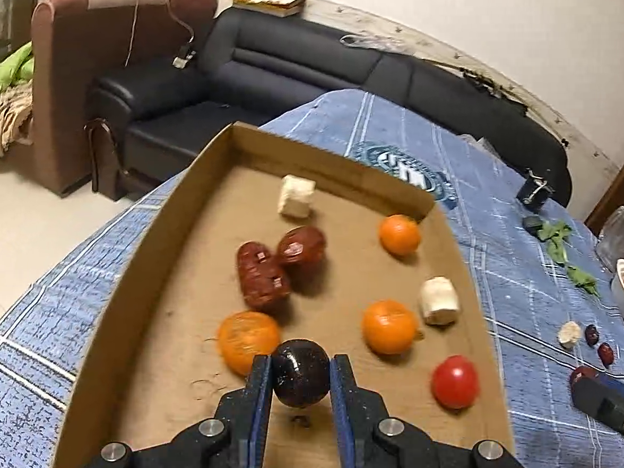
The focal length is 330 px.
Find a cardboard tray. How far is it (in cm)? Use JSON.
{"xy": [325, 156], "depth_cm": 26.9}
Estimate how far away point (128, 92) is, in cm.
94.7
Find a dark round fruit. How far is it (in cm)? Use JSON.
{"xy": [302, 387], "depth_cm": 11.3}
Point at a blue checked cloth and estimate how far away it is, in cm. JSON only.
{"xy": [516, 251], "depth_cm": 35.7}
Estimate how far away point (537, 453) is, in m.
0.172
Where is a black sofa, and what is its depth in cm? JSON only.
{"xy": [303, 60], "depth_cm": 116.3}
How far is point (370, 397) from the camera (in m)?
0.089
